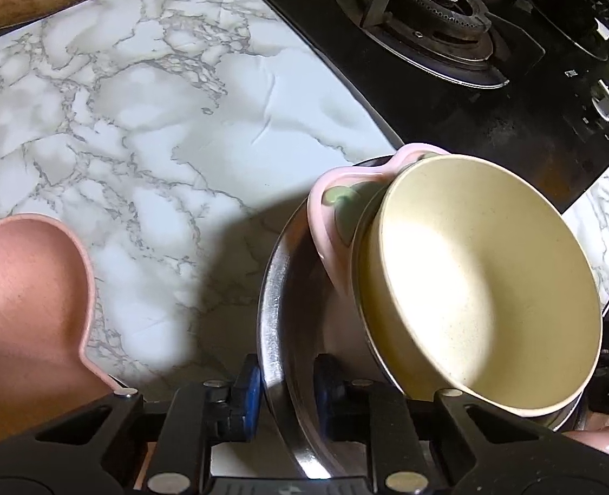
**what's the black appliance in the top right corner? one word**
Stove

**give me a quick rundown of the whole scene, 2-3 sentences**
A cream bowl sits tilted on top of a stack that includes a piece with a pink handle and a shiny metal dish, all on a marble-look counter. A pink dish is at the left and a black gas stove is at the top right. Black gripper fingers reach in from the bottom edge.

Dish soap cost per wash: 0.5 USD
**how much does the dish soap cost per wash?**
The dish soap costs 0.5 USD per wash.

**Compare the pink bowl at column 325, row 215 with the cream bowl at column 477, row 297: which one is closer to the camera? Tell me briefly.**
Closer: the pink bowl

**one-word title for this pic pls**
Kitchen

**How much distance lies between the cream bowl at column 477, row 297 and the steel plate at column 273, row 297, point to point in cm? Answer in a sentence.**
I'd say 9.8 cm.

